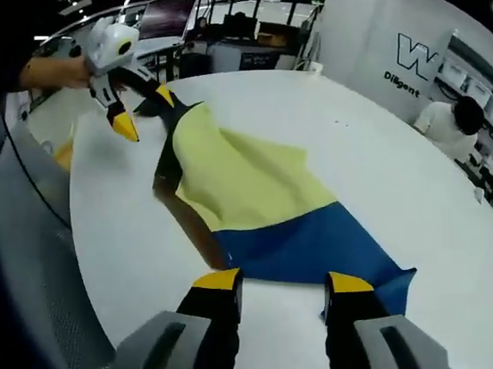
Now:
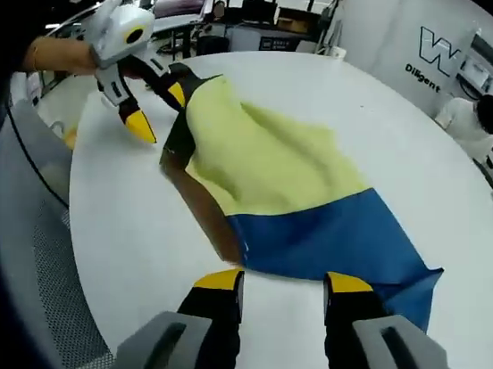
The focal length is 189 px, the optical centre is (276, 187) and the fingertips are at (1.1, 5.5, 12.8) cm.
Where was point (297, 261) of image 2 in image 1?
[279, 267]
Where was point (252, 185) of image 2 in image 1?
[233, 205]
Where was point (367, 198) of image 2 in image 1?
[332, 210]
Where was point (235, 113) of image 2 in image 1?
[214, 139]
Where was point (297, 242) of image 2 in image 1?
[274, 252]
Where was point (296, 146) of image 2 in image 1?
[270, 168]
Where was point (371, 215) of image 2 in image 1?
[338, 225]
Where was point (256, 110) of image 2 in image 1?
[234, 136]
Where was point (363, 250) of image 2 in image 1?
[334, 256]
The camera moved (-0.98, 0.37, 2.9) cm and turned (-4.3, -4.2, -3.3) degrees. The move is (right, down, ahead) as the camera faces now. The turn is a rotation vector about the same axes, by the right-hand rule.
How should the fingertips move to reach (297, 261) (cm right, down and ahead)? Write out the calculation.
Match in image 1: (279, 267)
Lens distortion: too large to triangulate
Depth by eye ≈ 14.0 cm
Right of the camera ≈ 1.6 cm
Down from the camera ≈ 5.9 cm
From the fingertips = (right, down, depth) − fingertips = (1.6, 5.9, 14.0) − (1.1, 5.5, 12.8) = (0.5, 0.4, 1.2) cm
Between the fingers? maybe
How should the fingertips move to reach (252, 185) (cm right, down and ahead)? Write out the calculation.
Match in image 1: (233, 205)
Lens distortion: small
Corrected for the turn = (233, 205) rotated by (4.3, 4.2, 3.3) degrees = (247, 189)
Disparity in x = 247 − 252 = -5 px, too small to triangulate
Depth by eye ≈ 16.7 cm
Right of the camera = (x − centre x) × depth / focal length = (252 − 276) × 16.7 / 189 = -2.1 cm
Down from the camera = (y − centre y) × depth / focal length = (185 − 187) × 16.7 / 189 = -0.2 cm
From the fingertips = (right, down, depth) − fingertips = (-2.1, -0.2, 16.7) − (1.1, 5.5, 12.8) = (-3.2, -5.7, 3.9) cm
Between the fingers? no
